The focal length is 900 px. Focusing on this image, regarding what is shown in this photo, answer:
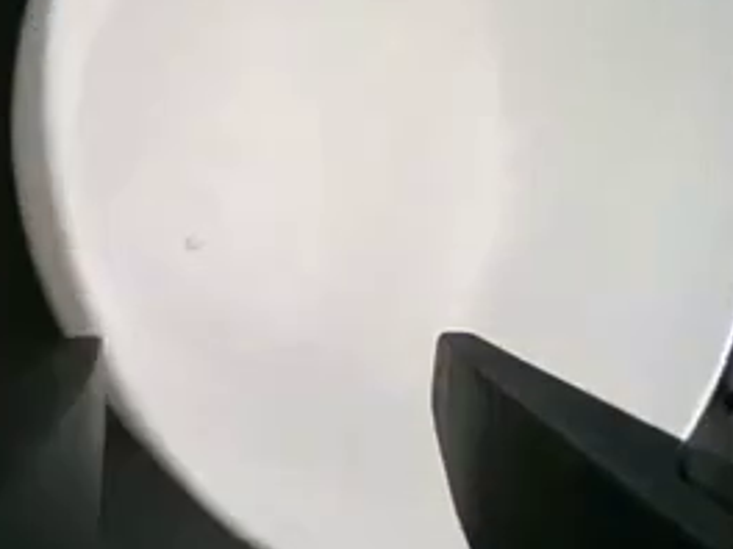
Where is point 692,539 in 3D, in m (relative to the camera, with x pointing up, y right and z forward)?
(-0.018, 0.021, 0.067)

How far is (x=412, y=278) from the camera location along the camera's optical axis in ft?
0.67

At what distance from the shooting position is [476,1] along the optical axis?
205mm

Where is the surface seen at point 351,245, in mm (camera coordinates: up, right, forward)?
(6, -4, 195)

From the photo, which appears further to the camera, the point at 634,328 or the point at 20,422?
the point at 634,328

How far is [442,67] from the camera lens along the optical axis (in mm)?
206

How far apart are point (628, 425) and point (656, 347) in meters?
0.12

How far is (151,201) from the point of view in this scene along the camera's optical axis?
16.4cm

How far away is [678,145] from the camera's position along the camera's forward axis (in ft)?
0.68

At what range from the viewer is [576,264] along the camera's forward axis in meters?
0.21

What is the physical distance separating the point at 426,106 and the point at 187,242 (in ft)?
0.22

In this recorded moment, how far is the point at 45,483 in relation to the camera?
74 mm

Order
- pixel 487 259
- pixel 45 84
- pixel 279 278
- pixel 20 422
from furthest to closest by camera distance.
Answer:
pixel 487 259 > pixel 279 278 > pixel 45 84 > pixel 20 422

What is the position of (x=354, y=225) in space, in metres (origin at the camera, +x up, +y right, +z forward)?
(0.010, -0.003, 0.195)

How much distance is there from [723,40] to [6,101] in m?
0.15

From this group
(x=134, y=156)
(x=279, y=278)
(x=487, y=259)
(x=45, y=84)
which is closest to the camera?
(x=45, y=84)

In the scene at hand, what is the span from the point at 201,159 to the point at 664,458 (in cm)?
11.4

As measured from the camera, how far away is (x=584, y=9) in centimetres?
20.5

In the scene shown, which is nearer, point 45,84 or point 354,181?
point 45,84

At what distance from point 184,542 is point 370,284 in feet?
0.23

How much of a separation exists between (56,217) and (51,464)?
0.05 metres

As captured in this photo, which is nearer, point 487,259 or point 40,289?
point 40,289

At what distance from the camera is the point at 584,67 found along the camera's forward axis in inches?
8.20
